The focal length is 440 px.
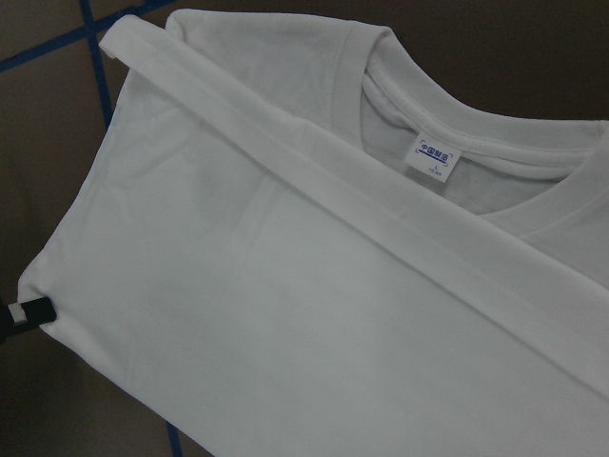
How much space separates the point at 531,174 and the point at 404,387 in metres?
0.166

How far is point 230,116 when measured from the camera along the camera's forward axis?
33.2 centimetres

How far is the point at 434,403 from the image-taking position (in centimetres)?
30.4

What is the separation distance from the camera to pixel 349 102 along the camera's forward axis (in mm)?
307

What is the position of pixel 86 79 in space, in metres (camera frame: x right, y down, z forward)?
(-0.187, -0.126, 0.374)

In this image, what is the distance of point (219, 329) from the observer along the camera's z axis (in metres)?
0.353

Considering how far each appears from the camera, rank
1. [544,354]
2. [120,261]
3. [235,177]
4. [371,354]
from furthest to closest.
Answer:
[120,261], [235,177], [371,354], [544,354]

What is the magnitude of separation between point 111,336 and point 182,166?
0.533 ft

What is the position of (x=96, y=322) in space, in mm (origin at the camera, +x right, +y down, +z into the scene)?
(-183, 84, 386)

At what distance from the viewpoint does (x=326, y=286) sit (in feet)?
1.066

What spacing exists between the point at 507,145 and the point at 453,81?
0.054m

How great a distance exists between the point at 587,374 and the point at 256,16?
1.078 feet

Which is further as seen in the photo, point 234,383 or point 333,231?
point 234,383

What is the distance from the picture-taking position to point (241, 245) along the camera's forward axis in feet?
1.125

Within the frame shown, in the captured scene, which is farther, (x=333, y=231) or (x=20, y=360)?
(x=20, y=360)

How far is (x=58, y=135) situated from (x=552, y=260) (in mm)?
404

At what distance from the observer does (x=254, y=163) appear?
333mm

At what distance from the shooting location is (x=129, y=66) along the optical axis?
1.177 feet

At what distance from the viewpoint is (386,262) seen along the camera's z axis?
31.0 centimetres

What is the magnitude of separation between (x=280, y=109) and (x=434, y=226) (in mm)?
138

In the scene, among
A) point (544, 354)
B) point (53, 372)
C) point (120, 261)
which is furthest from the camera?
point (53, 372)

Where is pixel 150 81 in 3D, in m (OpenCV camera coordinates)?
(-0.124, -0.117, 0.353)

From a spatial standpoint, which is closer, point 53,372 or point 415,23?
point 415,23
